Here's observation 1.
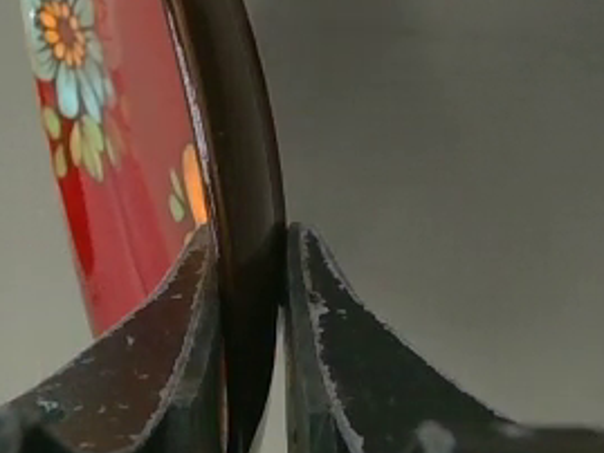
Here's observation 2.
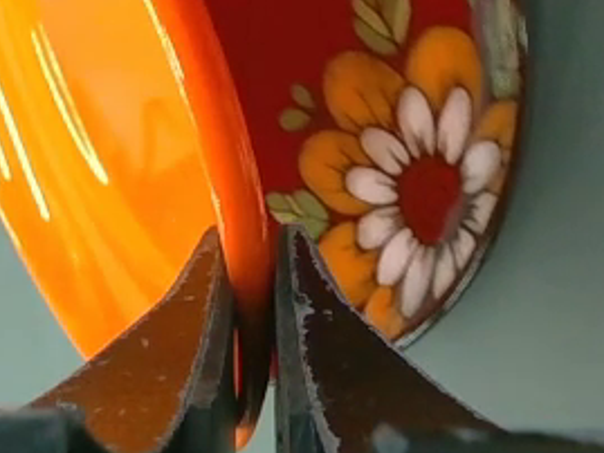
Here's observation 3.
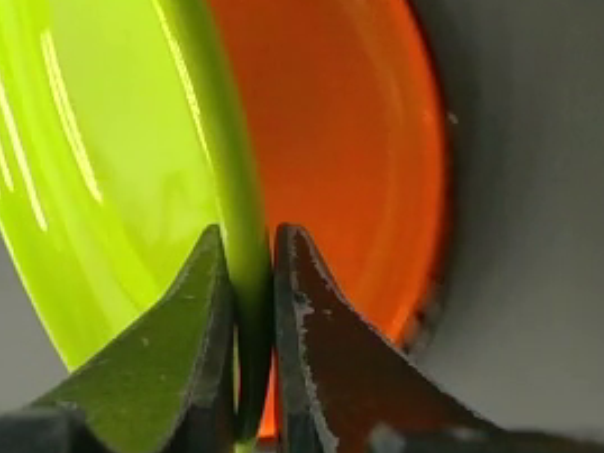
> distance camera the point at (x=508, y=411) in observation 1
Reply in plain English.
The camera is separated from the point at (x=508, y=411) in observation 1 by 232 millimeters.
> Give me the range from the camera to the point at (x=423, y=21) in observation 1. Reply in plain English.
Relative to the camera, the point at (x=423, y=21) in observation 1 sits at a depth of 234 millimeters.
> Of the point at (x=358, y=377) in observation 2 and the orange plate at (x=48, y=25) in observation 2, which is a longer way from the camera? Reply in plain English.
Of the point at (x=358, y=377) in observation 2 and the orange plate at (x=48, y=25) in observation 2, the one farther from the camera is the orange plate at (x=48, y=25) in observation 2.
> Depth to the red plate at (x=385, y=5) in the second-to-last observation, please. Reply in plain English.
Along the camera's viewing axis, the red plate at (x=385, y=5) in the second-to-last observation is 189 millimeters out.
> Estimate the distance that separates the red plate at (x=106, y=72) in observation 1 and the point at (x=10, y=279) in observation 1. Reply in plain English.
The 3D distance between the red plate at (x=106, y=72) in observation 1 and the point at (x=10, y=279) in observation 1 comes to 174 millimeters.
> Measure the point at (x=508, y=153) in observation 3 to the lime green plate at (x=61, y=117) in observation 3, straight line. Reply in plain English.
The lime green plate at (x=61, y=117) in observation 3 lies at a distance from the point at (x=508, y=153) in observation 3 of about 106 millimeters.
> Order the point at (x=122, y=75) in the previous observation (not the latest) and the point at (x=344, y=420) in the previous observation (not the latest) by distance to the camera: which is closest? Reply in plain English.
For the point at (x=122, y=75) in the previous observation (not the latest) versus the point at (x=344, y=420) in the previous observation (not the latest), closer to the camera is the point at (x=344, y=420) in the previous observation (not the latest).
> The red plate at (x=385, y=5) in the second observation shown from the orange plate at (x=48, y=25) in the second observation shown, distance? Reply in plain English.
Taking depth into account, the red plate at (x=385, y=5) in the second observation shown and the orange plate at (x=48, y=25) in the second observation shown are 74 millimeters apart.
